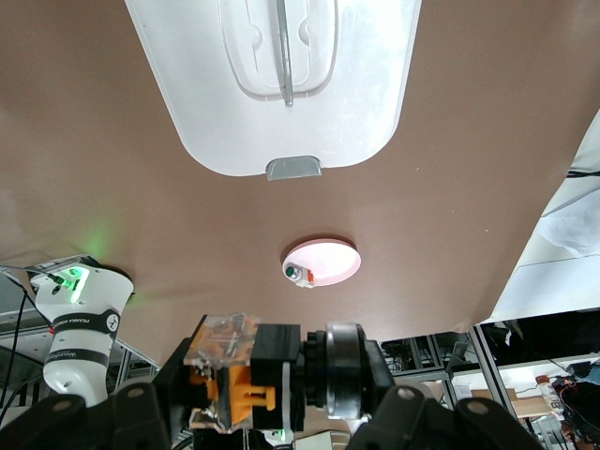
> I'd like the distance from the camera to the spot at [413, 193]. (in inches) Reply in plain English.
The spot at [413, 193] lies at roughly 27.8 in from the camera.
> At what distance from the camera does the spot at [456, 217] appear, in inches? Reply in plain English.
From where the picture was taken, the spot at [456, 217] is about 30.6 in away.
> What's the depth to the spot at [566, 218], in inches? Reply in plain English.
Measured from the camera, the spot at [566, 218] is 32.0 in away.
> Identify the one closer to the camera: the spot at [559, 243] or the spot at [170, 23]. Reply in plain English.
From the camera's viewpoint, the closer of the spot at [559, 243] and the spot at [170, 23] is the spot at [170, 23].
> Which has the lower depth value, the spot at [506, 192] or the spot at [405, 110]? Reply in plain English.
Measured from the camera, the closer of the spot at [506, 192] and the spot at [405, 110] is the spot at [405, 110].
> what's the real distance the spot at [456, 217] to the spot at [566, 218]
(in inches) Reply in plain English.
From the spot at [456, 217] to the spot at [566, 218] it is 10.6 in.
